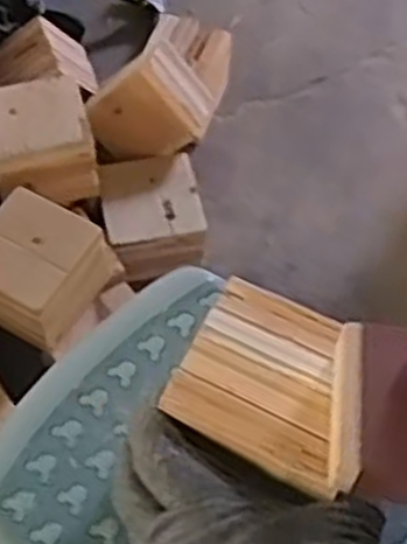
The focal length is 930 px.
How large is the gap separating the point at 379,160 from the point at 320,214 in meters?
0.104

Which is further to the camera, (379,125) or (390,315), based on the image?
(379,125)

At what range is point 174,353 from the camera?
568 millimetres

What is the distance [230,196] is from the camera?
3.291 feet

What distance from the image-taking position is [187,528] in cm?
42.8

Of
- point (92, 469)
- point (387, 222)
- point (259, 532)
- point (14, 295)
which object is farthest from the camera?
point (387, 222)

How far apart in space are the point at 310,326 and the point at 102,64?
0.712 m

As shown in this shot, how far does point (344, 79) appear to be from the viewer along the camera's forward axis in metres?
1.112

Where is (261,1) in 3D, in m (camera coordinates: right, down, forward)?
(0.074, -0.341, 1.168)

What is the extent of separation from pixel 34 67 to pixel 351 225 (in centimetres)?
37.2

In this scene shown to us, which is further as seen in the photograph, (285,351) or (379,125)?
(379,125)

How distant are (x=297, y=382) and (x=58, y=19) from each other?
67.1 cm

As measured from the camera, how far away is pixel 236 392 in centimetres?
45.7

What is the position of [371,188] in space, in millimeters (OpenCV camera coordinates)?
(183, -91, 1025)

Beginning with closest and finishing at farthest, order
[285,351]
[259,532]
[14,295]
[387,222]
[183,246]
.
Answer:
[259,532], [285,351], [14,295], [183,246], [387,222]

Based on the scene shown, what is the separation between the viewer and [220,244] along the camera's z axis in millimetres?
962

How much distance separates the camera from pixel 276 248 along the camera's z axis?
3.197 feet

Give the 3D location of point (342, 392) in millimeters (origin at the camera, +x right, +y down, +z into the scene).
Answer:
(62, 54, 428)

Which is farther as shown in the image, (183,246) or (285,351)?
(183,246)

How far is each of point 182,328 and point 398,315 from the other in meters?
0.405

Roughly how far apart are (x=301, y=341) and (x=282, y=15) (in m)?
0.780

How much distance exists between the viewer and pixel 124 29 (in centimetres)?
112.8

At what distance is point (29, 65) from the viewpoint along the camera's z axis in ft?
3.141
